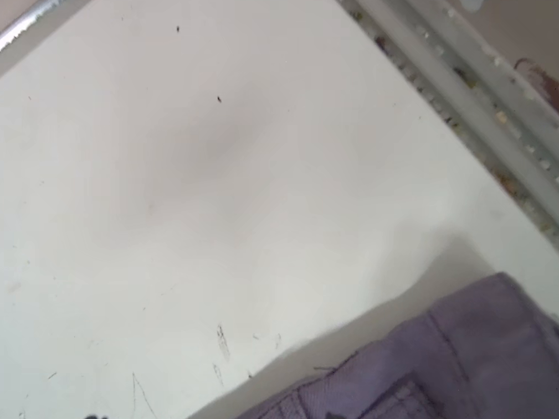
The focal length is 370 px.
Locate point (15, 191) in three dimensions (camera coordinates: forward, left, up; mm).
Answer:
(184, 146, 10)

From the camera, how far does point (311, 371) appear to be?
6.59 inches

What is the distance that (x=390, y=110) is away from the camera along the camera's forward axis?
189mm

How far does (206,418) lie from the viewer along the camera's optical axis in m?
0.16

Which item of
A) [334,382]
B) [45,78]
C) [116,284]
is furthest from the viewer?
[45,78]

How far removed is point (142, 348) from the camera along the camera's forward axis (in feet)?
0.55

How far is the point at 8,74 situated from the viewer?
19.7cm

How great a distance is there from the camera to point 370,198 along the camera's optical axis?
181mm

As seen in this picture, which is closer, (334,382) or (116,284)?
(334,382)

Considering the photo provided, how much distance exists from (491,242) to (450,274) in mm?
21

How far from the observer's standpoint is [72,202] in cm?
18.3

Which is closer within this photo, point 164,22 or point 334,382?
point 334,382

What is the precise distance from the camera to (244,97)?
7.54 inches

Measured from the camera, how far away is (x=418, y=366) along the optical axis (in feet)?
0.51

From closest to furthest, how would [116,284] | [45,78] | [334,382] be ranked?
[334,382] < [116,284] < [45,78]

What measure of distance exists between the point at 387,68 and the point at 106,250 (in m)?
0.16

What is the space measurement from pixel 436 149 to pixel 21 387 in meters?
0.23

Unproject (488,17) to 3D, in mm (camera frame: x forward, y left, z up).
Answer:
(231, -111, 97)

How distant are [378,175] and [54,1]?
0.22 metres

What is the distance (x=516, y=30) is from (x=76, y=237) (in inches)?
9.83

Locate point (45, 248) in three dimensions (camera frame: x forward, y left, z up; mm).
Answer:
(178, 124, -19)

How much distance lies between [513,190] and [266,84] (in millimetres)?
130
